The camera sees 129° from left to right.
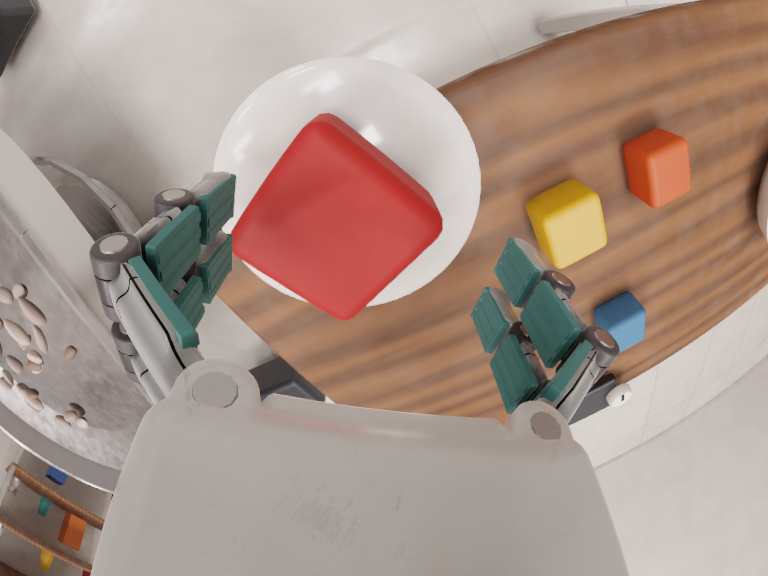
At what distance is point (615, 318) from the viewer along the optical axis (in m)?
0.34

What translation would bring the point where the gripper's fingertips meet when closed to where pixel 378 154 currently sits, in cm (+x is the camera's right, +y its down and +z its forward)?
(0.5, -5.3, 2.0)

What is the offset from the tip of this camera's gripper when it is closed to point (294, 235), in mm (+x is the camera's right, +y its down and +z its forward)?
(-38, -10, 19)

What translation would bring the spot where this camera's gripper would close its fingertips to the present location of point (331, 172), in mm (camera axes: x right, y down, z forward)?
(-17, -37, 1)

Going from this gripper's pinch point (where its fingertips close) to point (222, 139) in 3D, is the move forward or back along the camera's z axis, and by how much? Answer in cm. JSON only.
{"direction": "forward", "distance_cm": 3.5}

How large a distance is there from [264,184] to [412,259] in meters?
0.09

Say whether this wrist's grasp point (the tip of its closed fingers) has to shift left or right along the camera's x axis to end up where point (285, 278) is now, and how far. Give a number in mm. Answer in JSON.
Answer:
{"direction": "left", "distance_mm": 46}

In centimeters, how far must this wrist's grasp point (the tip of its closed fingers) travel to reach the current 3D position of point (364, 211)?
2.5

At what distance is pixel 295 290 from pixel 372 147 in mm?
89

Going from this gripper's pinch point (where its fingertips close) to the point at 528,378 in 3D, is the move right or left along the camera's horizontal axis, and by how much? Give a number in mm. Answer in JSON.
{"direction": "right", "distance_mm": 61}

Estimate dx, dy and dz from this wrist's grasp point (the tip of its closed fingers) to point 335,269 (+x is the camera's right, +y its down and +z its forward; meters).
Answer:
(-0.018, 0.006, 0.032)

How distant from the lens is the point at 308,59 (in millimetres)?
847

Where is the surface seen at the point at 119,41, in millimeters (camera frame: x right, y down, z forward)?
(-908, -847, 694)

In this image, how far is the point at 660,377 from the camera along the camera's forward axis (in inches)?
77.88

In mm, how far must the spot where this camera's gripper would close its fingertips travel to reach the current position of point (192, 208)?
76

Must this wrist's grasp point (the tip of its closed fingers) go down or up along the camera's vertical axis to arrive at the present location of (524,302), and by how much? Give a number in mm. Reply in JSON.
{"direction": "down", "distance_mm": 22}

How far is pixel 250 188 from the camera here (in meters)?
0.20

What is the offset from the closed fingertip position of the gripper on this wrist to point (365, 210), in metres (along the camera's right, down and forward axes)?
(-0.001, -0.021, 0.013)

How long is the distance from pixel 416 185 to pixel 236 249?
10.4 cm

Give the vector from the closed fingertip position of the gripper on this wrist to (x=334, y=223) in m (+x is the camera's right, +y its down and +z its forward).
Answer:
(-0.017, -0.016, 0.016)
